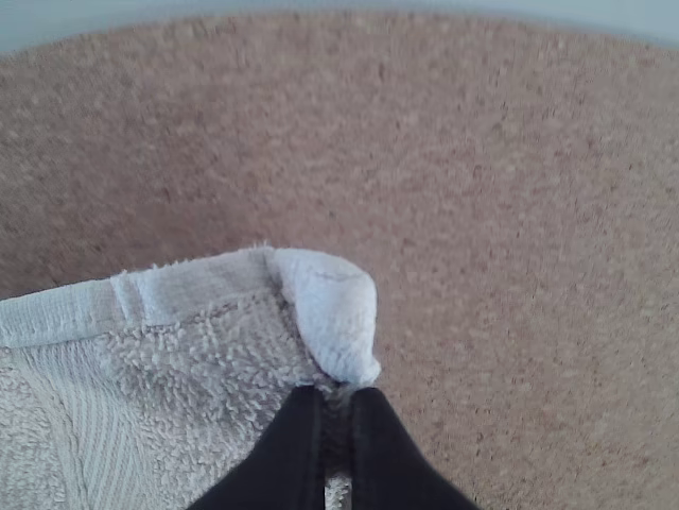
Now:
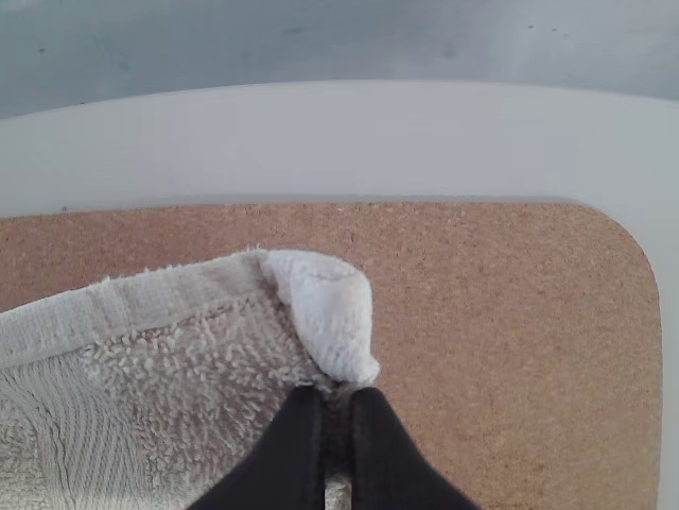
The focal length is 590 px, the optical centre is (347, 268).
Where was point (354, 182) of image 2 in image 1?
out of view
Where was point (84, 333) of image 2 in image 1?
moved
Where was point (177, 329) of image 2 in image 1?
moved
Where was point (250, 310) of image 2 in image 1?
moved
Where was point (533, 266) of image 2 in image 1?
[662, 144]
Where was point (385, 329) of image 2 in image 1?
[436, 245]
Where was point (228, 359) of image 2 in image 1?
moved
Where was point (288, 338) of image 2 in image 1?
moved
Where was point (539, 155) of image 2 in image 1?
out of view
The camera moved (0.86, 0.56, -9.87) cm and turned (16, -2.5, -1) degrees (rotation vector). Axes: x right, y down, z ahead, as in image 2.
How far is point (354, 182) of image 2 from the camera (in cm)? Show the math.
Same point in image 1: out of view, so can't triangulate
Depth by eye ~ 24.4 cm
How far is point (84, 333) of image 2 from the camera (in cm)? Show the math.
Same point in image 1: it moved, so can't triangulate
Depth by eye ~ 9.9 cm
